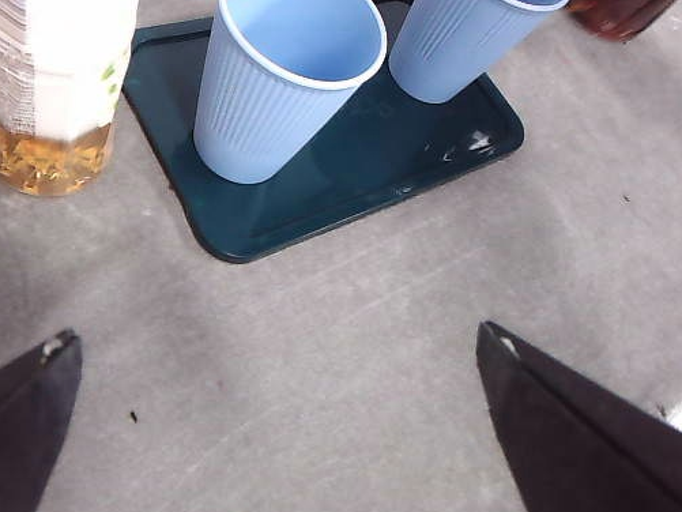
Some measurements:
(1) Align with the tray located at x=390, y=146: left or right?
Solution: Right
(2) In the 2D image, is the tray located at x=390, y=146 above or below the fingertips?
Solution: Above
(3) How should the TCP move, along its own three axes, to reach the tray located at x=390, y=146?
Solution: 73 millimetres to the right, then 45 millimetres down, then 301 millimetres forward
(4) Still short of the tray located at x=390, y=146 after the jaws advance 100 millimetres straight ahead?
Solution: Yes
